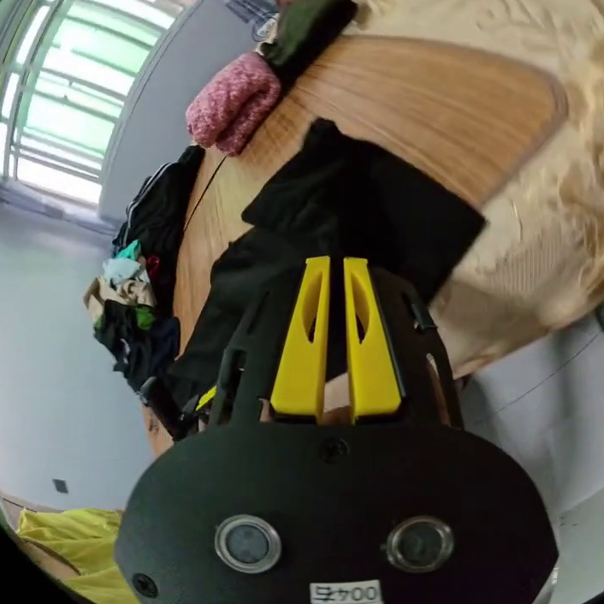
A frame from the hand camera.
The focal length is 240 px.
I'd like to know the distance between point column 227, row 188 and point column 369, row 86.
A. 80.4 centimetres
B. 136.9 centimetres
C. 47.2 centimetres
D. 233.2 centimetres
C.
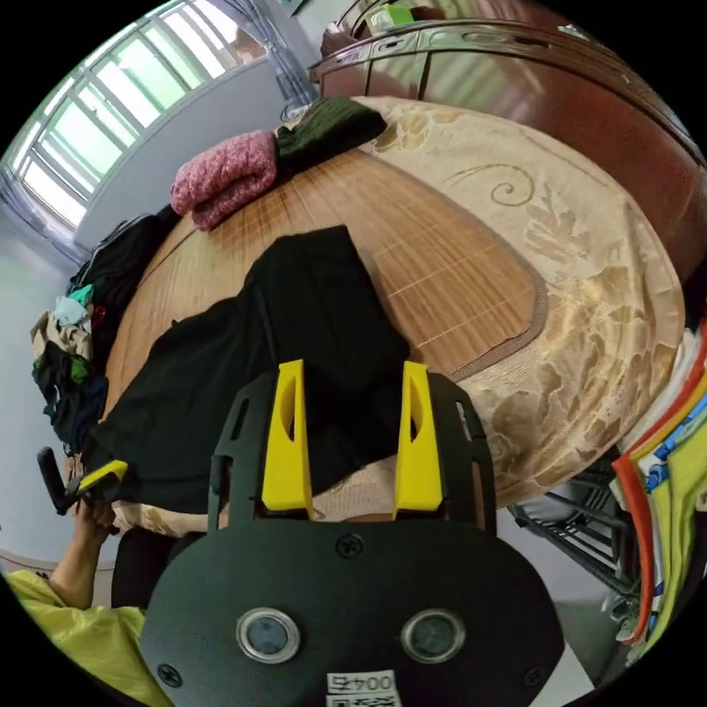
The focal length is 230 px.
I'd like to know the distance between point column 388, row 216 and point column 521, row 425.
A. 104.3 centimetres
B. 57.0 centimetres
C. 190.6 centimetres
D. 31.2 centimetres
D.
